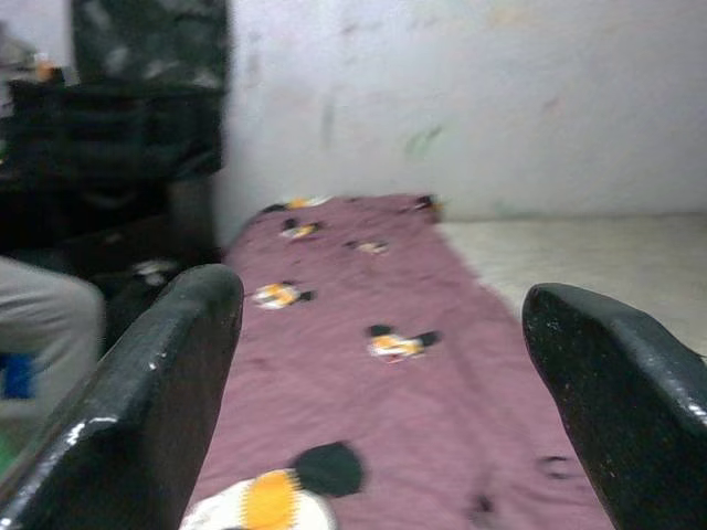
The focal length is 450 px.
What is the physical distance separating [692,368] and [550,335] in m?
0.030

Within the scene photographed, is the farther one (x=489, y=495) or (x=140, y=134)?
(x=140, y=134)

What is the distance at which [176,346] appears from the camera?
67mm

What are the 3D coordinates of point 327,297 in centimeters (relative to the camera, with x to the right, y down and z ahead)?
(-6.4, 7.1, 97.9)

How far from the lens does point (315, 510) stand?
1.655 feet

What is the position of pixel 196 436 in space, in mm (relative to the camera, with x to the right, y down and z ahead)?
(-27, 29, 76)

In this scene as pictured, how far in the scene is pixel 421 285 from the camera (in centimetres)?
102.7

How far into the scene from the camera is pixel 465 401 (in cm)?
66.6

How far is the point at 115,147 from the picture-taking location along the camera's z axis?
3.329ft

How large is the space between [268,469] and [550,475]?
34.3cm

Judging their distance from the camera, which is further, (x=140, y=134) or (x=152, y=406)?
(x=140, y=134)

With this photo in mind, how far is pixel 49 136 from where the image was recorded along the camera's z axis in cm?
100.6

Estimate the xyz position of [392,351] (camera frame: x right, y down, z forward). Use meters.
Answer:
(0.063, 0.153, 0.797)

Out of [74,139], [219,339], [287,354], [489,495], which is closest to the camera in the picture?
[219,339]

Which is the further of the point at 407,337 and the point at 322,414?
the point at 407,337

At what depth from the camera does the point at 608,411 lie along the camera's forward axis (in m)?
0.073

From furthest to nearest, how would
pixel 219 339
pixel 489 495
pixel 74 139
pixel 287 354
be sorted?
pixel 74 139, pixel 287 354, pixel 489 495, pixel 219 339

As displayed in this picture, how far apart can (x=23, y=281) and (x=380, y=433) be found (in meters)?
0.727

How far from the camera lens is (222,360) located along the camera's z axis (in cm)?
8.9

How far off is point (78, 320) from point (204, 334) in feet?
3.217

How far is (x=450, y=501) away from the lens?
50.9cm

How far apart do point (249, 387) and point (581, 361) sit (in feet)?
2.277

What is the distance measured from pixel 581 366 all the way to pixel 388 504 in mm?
498
